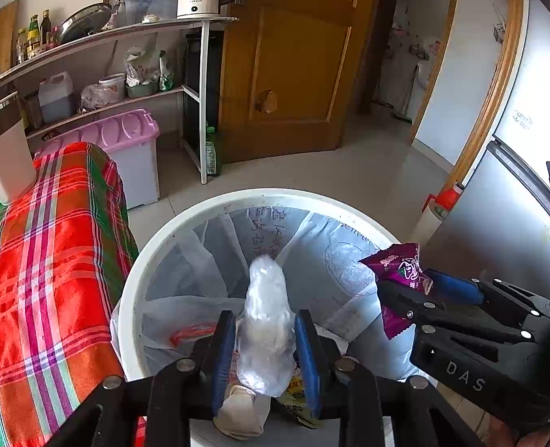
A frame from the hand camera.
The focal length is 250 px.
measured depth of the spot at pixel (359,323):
24.1 centimeters
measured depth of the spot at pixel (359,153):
159.2 centimeters
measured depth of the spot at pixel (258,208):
24.0 centimeters
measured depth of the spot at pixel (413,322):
11.2 centimeters
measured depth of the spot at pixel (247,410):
11.3 centimeters
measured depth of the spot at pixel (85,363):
9.9 centimeters
